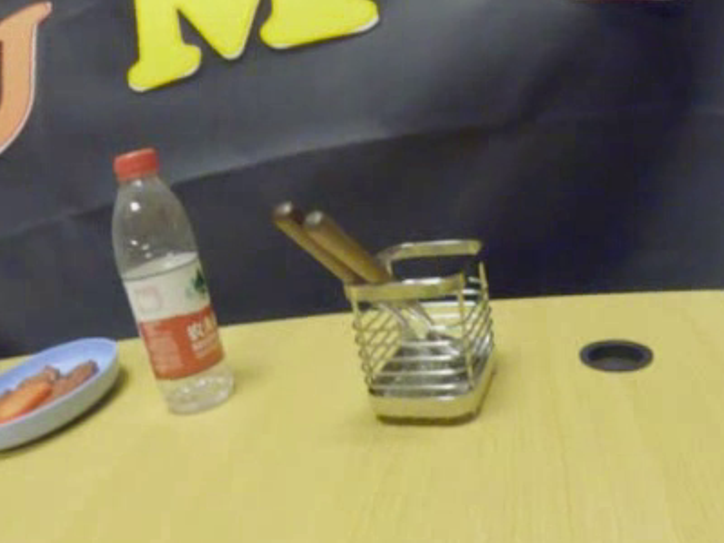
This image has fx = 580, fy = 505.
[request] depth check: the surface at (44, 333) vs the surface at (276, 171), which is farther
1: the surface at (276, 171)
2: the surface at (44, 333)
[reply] 2
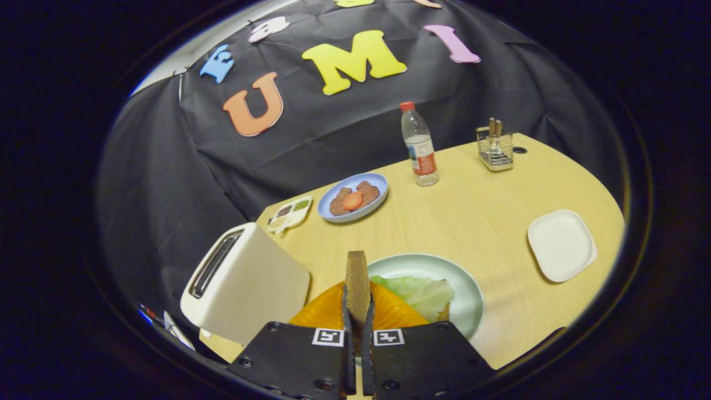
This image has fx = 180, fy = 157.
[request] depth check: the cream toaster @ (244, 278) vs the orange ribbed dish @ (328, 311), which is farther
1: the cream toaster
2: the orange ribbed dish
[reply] 1
